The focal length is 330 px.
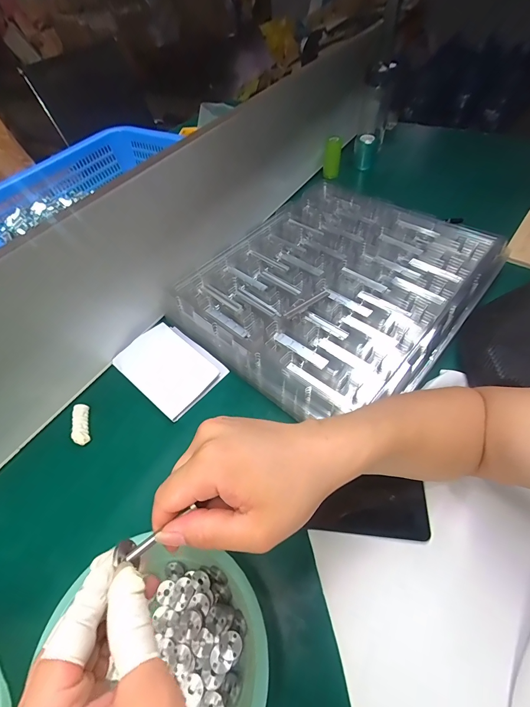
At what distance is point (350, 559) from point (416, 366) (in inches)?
9.36

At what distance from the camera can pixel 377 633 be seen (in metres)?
0.303

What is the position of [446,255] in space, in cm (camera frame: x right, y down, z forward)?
(29.5, -15.9, 53.8)

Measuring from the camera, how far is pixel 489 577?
1.029ft

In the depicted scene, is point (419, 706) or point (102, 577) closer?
point (102, 577)

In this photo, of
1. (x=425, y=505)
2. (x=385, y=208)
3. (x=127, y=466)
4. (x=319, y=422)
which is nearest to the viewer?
(x=319, y=422)

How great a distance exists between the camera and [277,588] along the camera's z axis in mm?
336

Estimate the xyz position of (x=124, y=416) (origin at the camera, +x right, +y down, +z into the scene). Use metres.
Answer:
(-0.196, 0.088, 0.464)

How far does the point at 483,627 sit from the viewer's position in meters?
0.291

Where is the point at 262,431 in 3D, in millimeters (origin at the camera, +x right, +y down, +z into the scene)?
(-2, 53, 224)

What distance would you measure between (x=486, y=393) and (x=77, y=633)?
1.238 ft

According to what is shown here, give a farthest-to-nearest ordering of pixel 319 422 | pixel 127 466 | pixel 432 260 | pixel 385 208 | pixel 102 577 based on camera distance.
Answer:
pixel 385 208 → pixel 432 260 → pixel 127 466 → pixel 319 422 → pixel 102 577

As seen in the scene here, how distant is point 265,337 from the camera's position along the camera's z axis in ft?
1.550

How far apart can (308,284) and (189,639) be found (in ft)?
1.513

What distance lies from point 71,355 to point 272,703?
0.474m

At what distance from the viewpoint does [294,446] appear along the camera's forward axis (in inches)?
8.50

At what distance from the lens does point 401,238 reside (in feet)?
1.903

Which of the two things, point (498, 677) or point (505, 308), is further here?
point (505, 308)

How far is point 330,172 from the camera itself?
85.1cm

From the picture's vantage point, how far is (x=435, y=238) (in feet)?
1.900

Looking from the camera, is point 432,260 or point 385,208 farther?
point 385,208

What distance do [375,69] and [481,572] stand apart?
96.0cm

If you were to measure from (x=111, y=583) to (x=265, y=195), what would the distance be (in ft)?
2.730
